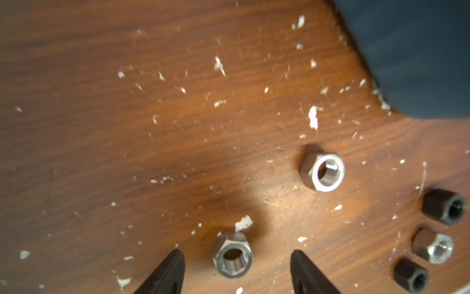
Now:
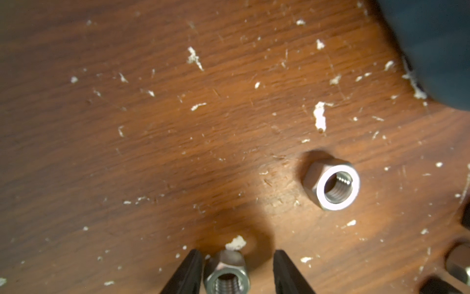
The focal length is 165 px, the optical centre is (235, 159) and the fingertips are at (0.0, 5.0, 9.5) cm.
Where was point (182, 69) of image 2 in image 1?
[209, 73]
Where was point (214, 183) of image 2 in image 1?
[229, 167]
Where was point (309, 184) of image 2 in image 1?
[306, 170]
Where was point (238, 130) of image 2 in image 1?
[250, 124]
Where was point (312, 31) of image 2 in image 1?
[307, 53]
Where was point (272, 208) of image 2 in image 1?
[275, 191]
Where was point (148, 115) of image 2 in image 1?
[179, 107]
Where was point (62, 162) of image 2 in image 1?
[101, 142]
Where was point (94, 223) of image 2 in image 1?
[121, 199]
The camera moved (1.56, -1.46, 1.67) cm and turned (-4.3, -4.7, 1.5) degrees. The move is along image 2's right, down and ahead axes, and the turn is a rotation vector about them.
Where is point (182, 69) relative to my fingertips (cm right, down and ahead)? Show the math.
In image 1: (209, 73)
Lens distortion: small
Without the rotation = (209, 73) rotated by (4.3, 4.7, -1.5) degrees = (219, 58)
Parallax in x = 219 − 182 = 37 px
Pixels from centre = 219 − 235 = -16 px
Depth = (focal length × move right − pixels from centre × move ahead) / parallax = (165 × 1.56 − (-16) × 1.67) / 37 = (257.4 − (-26.72)) / 37 = 284.12 / 37 = 7.7 cm
Right of the camera ≈ -2.4 cm
Down from the camera ≈ -3.9 cm
From the fingertips = (right, down, depth) − fingertips = (-2.4, -3.9, 7.7) − (0.0, 5.0, 9.5) = (-2.4, -8.9, -1.8) cm
Between the fingers? no
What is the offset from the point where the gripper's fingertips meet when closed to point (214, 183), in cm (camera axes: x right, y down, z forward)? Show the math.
In image 1: (229, 167)
Lens distortion: small
Without the rotation = (229, 167) rotated by (4.3, 4.7, -1.5) degrees = (243, 155)
Parallax in x = 243 − 214 = 29 px
Pixels from centre = 243 − 235 = 8 px
Depth = (focal length × move right − pixels from centre × move ahead) / parallax = (165 × 1.56 − 8 × 1.67) / 29 = (257.4 − 13.36) / 29 = 244.04 / 29 = 8.4 cm
Right of the camera = (x − centre x) × depth / focal length = (214 − 235) × 8.4 / 165 = -1.1 cm
Down from the camera = (y − centre y) × depth / focal length = (183 − 159) × 8.4 / 165 = 1.2 cm
From the fingertips = (right, down, depth) − fingertips = (-1.1, 1.2, 8.4) − (0.0, 5.0, 9.5) = (-1.1, -3.8, -1.1) cm
Between the fingers? no
